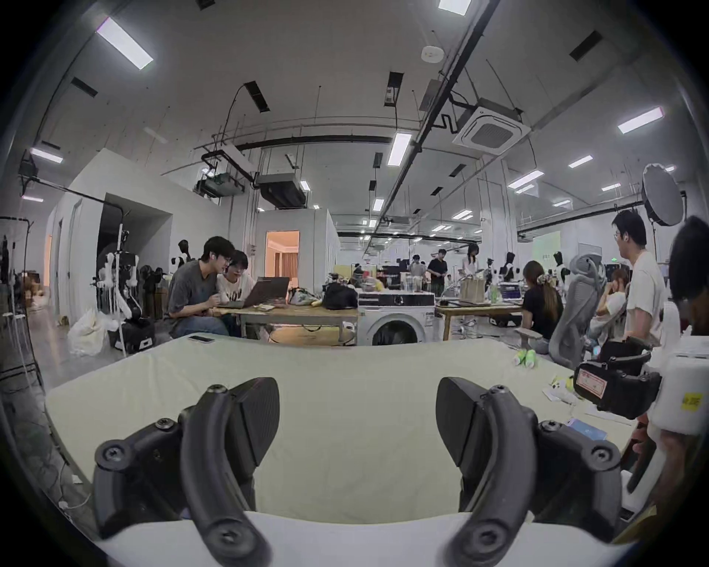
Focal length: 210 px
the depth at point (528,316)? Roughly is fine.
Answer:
1.18 m
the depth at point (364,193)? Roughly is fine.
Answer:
8.66 m
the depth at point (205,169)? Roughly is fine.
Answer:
4.25 m
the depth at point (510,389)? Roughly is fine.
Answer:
0.55 m
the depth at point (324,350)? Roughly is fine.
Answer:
1.08 m
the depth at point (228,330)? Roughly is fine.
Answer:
1.30 m
